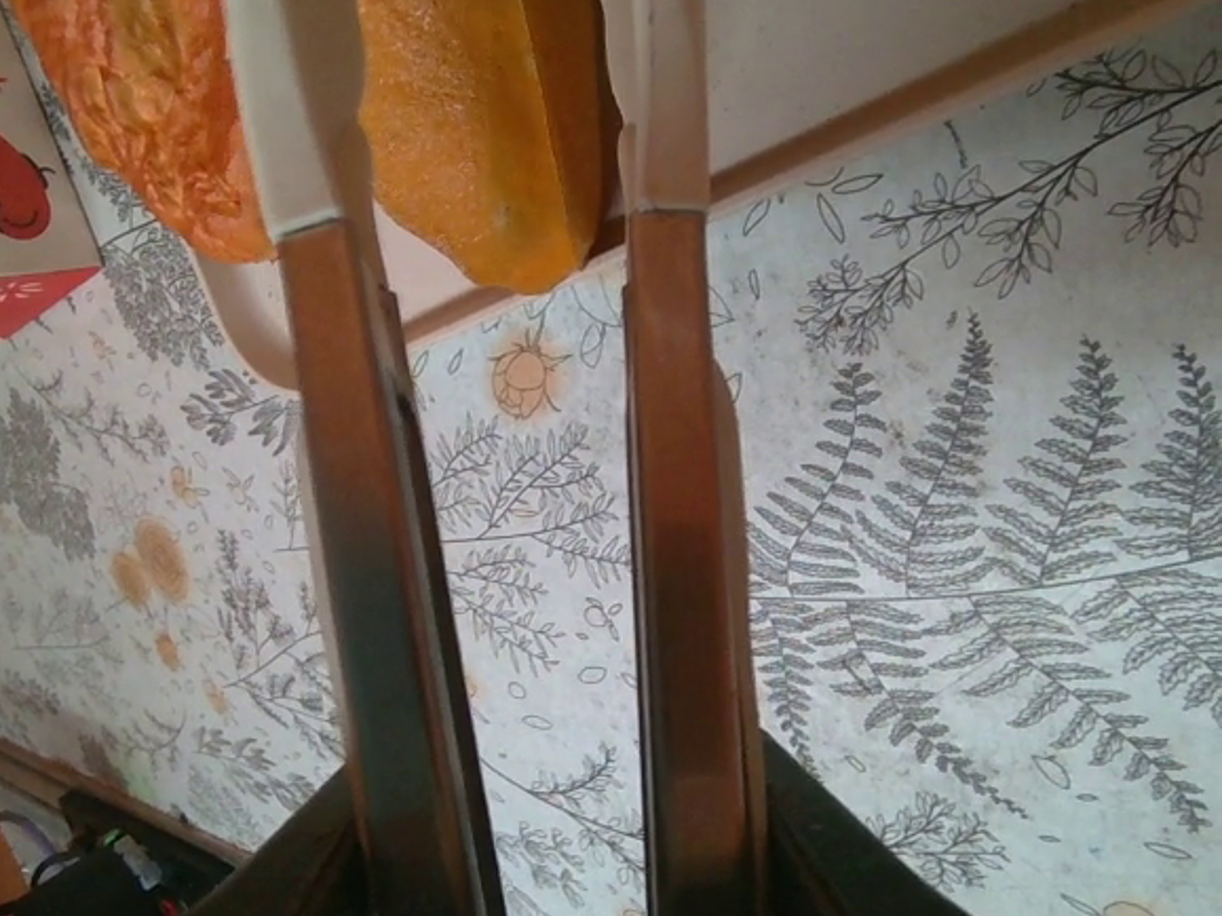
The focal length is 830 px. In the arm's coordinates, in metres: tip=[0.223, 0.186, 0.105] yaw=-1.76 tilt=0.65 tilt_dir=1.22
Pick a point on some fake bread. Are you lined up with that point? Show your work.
Fake bread: pixel (473, 129)
Going straight down, the gripper lands at: (567, 770)
Error right in the picture ≈ -0.056 m
Error up in the picture ≈ 0.072 m
Picture right, in the arm's axes = (cos(yaw), sin(yaw)) = (cos(-1.76), sin(-1.76)) = (-0.188, -0.982)
Picture up, in the arm's axes = (-sin(yaw), cos(yaw)) = (0.982, -0.188)
Move = error right · picture right + error up · picture up = -0.056 · (-0.188, -0.982) + 0.072 · (0.982, -0.188) = (0.081, 0.041) m
New position = tip + move = (0.223, 0.186) + (0.081, 0.041) = (0.304, 0.227) m
Distance to move = √(0.081² + 0.041²) = 0.091 m
Lined up (within 0.02 m)? 0.091 ≥ 0.02, so no
